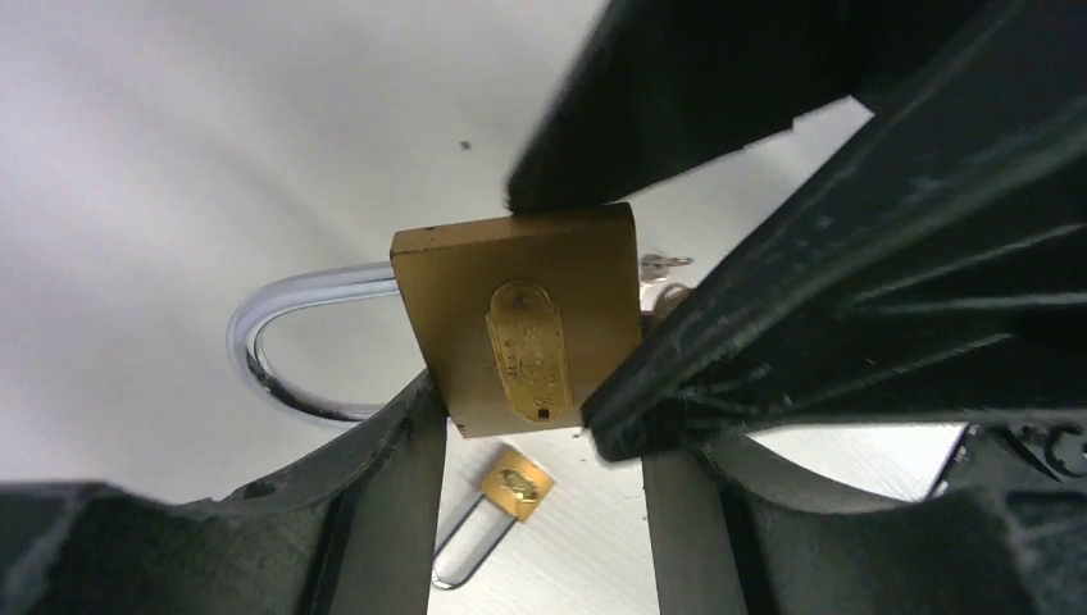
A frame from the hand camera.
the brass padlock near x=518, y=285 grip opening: 5 cm
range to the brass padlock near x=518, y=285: 12 cm
